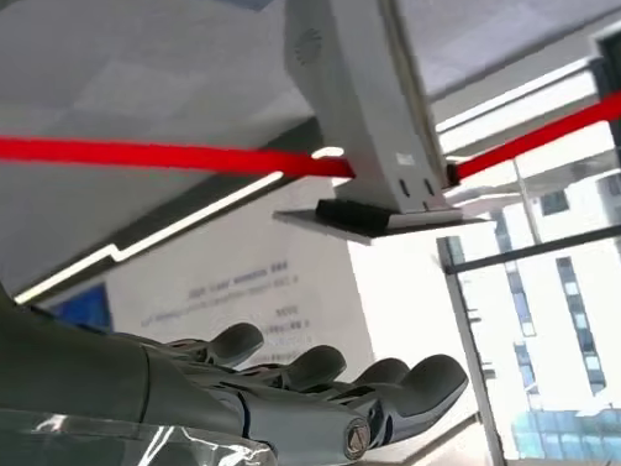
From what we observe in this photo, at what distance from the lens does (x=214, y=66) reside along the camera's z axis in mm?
2369

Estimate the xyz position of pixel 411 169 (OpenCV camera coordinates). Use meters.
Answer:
(0.241, -0.150, 1.265)

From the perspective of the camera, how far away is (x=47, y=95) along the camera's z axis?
2321 millimetres

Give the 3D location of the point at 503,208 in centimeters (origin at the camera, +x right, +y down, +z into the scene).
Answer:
(139.1, -17.8, 382.0)

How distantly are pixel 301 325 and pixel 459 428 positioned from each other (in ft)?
4.551

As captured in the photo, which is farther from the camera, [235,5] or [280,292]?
[280,292]

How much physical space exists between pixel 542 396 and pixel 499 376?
32.0 centimetres

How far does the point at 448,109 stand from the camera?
3492 mm

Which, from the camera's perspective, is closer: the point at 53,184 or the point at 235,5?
the point at 235,5

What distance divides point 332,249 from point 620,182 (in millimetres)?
1832

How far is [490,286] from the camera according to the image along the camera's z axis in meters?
3.886

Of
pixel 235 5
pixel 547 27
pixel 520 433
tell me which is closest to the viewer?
pixel 235 5

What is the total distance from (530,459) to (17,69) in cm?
393.9

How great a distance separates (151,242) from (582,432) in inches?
144.90

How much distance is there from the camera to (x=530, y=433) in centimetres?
377.1

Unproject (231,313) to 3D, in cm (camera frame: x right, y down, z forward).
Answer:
(-58.7, 59.9, 397.1)

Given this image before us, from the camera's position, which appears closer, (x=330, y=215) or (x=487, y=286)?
(x=330, y=215)

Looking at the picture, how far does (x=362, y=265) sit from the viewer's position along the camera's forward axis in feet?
10.623

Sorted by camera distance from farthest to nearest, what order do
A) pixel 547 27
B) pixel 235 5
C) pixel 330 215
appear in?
pixel 547 27 → pixel 235 5 → pixel 330 215

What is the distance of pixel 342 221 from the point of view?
3.860ft

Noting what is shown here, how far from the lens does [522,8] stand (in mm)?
2546

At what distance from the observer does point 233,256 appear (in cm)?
393.8

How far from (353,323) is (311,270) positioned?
448mm
